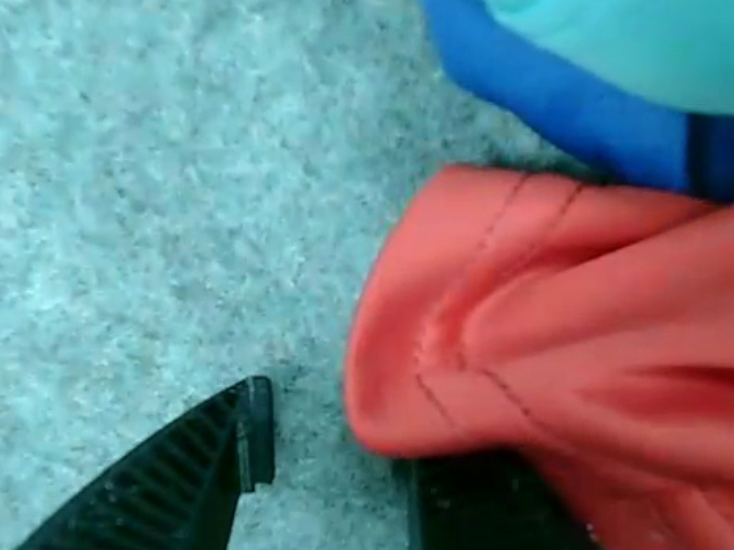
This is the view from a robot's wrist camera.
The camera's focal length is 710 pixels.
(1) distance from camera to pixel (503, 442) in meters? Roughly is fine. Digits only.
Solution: 0.10
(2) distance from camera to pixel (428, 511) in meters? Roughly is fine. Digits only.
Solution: 0.09
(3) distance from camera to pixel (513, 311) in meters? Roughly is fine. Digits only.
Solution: 0.10
